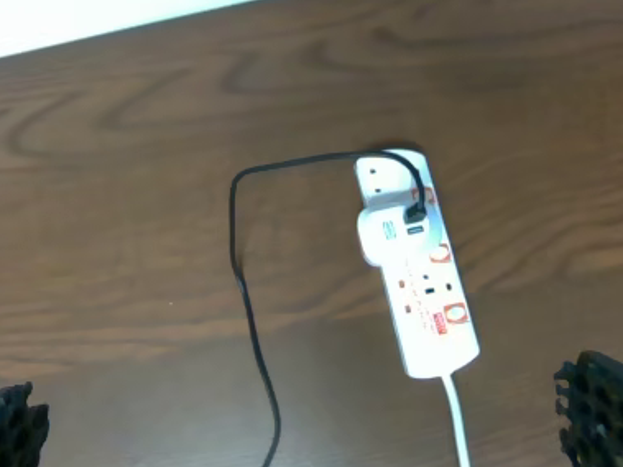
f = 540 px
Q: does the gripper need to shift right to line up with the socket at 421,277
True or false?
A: true
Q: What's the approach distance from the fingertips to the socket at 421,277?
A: Around 334 mm forward.
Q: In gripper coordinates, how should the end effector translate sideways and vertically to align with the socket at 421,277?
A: The gripper should go 122 mm right and 171 mm down.
